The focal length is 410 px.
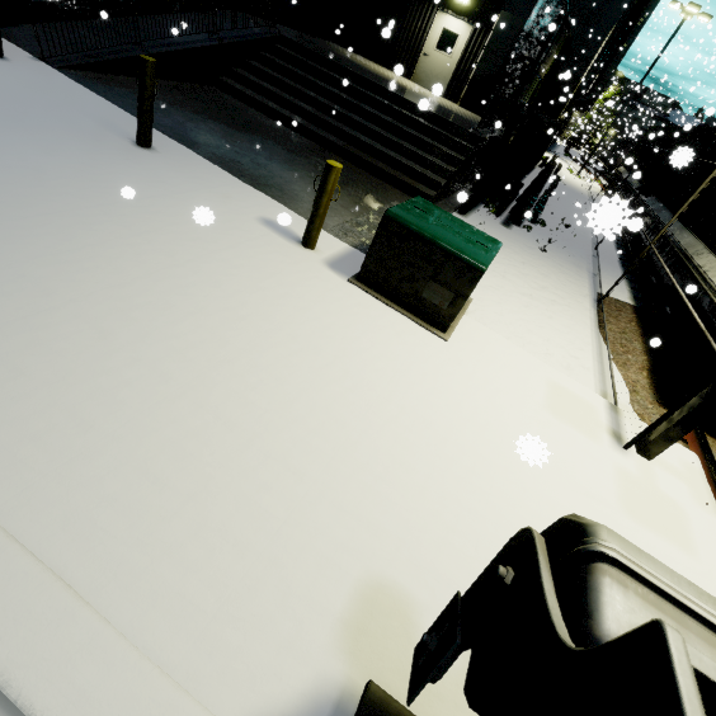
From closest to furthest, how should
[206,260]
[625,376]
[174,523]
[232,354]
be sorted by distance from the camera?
[174,523] < [232,354] < [206,260] < [625,376]

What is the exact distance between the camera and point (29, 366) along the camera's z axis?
2817 millimetres

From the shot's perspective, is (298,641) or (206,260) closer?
(298,641)

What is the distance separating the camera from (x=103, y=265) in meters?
3.79

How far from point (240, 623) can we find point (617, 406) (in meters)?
5.29

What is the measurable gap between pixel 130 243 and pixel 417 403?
3380mm

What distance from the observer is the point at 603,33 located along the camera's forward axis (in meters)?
24.2

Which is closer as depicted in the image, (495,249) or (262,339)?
(262,339)

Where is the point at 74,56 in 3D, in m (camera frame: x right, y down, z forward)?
(-5.44, -5.80, 7.62)

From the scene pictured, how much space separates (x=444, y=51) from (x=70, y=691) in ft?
63.9

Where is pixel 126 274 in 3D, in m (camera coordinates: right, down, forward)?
(-2.19, -0.79, 3.83)

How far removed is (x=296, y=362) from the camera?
12.5ft

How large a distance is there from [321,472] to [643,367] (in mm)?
6505

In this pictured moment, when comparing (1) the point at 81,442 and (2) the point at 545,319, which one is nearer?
(1) the point at 81,442

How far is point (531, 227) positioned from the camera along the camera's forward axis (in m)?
11.3

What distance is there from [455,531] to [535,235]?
10510mm

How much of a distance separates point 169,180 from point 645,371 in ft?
26.4

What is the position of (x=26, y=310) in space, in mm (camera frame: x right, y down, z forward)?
(-2551, -371, 3131)

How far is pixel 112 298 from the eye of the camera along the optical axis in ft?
11.6

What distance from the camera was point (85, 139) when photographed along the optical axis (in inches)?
218

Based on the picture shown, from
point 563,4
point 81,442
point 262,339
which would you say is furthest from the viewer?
point 563,4

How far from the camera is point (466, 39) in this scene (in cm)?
1478

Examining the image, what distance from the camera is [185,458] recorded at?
2743 millimetres
